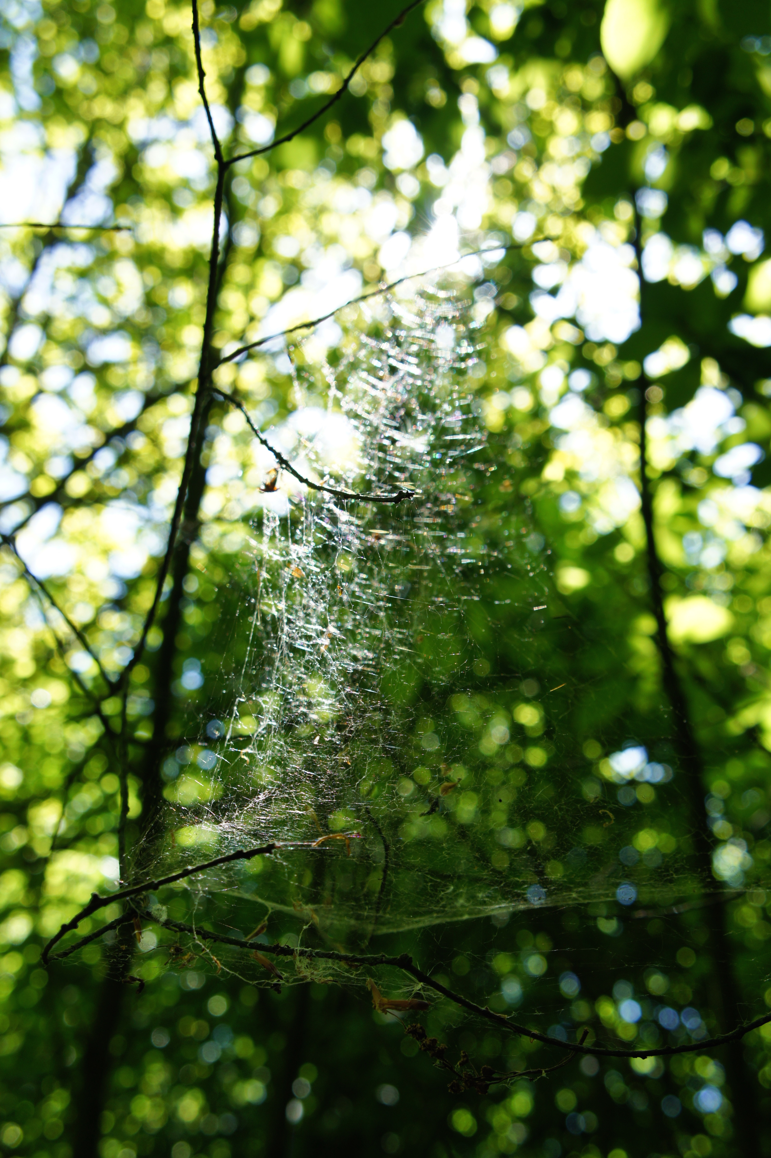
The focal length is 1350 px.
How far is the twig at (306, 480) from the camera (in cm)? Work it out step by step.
Edge pixels: (212, 391), (414, 496)
Actual size: about 10.6 cm
Size in the image = sqrt((414 - 212)^2 + (496 - 391)^2) = 228 px
Depth = focal length * actual size / size in the image = 1350 * 10.6 / 228 = 62.8 cm
